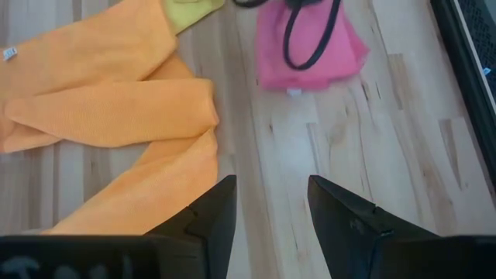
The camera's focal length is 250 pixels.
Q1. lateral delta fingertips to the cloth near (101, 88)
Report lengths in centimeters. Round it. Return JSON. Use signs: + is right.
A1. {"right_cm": -22}

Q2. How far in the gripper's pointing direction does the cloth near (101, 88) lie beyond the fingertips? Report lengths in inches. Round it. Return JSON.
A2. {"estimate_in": 11}

